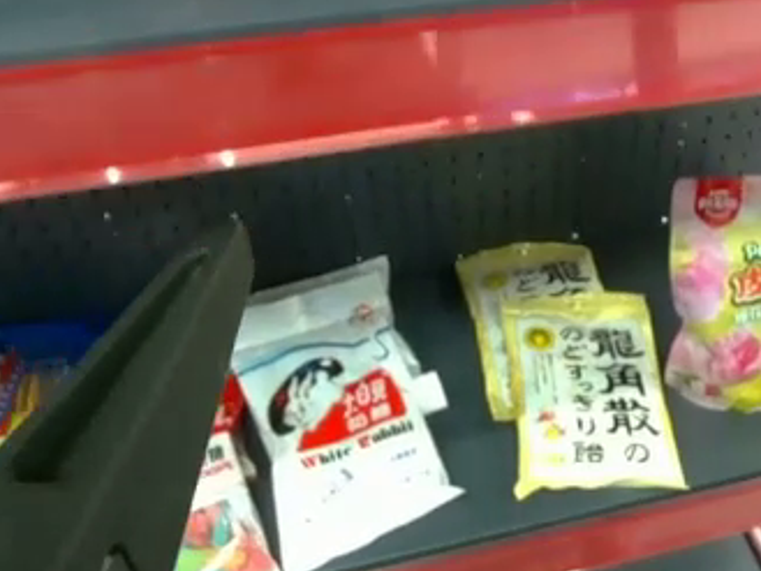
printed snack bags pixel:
(x=597, y=389)
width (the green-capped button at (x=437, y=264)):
green-capped button not visible
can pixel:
no can visible
